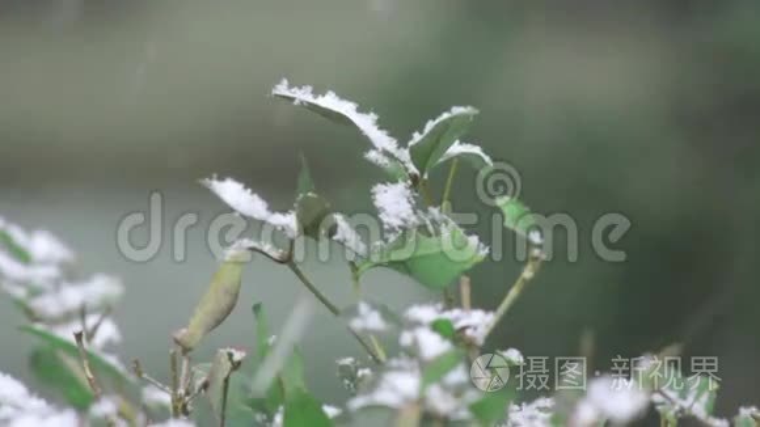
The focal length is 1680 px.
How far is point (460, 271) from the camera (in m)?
0.421
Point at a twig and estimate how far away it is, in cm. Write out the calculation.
Pixel: (87, 364)
Edges: (76, 333), (97, 397)
Size in the image = √((97 - 76)² + (397 - 333)²) = 67 px
True size ≈ 1.7 cm
Depth = focal length · true size / size in the image = 1680 · 1.7 / 67 = 42.6 cm
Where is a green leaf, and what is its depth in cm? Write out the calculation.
Pixel: (427, 256)
Edges: (359, 263), (484, 253)
Size in the image = √((484 - 359)² + (263 - 253)²) = 125 px
True size ≈ 3.2 cm
Depth = focal length · true size / size in the image = 1680 · 3.2 / 125 = 43.0 cm
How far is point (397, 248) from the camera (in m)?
0.429
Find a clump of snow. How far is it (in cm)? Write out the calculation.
Pixel: (349, 114)
Edges: (282, 80), (414, 169)
Size in the image = √((414 - 282)² + (169 - 80)²) = 159 px
True size ≈ 4.4 cm
Depth = focal length · true size / size in the image = 1680 · 4.4 / 159 = 46.5 cm
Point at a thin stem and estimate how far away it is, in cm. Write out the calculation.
Pixel: (516, 288)
Edges: (485, 335), (540, 253)
Size in the image = √((540 - 485)² + (335 - 253)²) = 99 px
True size ≈ 2.5 cm
Depth = focal length · true size / size in the image = 1680 · 2.5 / 99 = 42.4 cm
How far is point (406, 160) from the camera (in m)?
0.461
